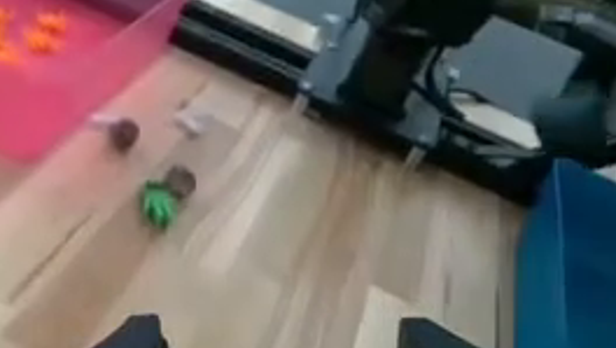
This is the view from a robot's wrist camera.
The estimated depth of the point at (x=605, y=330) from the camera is 57.1cm.
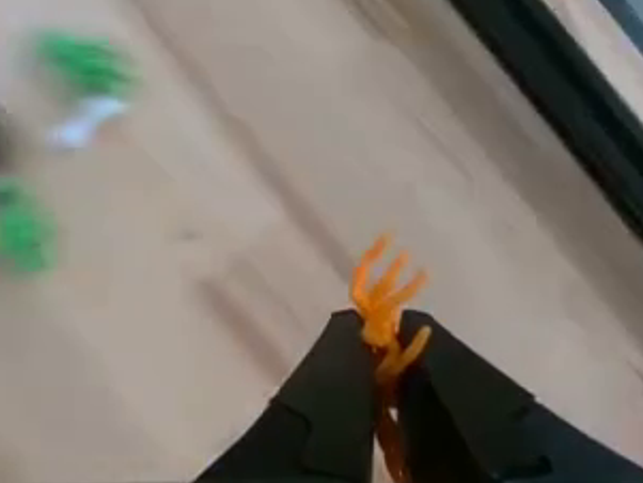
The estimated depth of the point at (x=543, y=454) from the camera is 6.3cm.
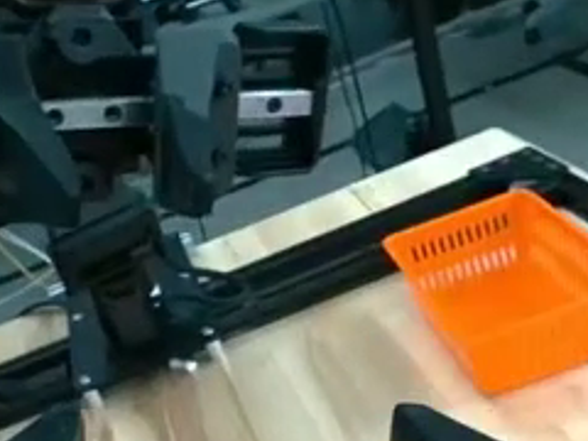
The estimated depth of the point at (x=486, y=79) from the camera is 324.1cm.
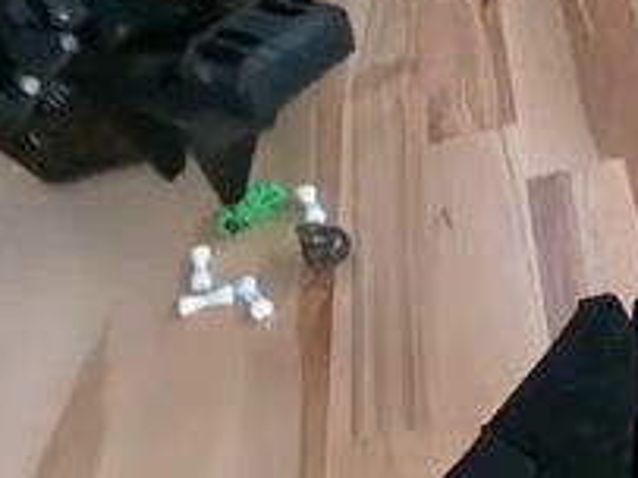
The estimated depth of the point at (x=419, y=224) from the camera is 44.8cm.
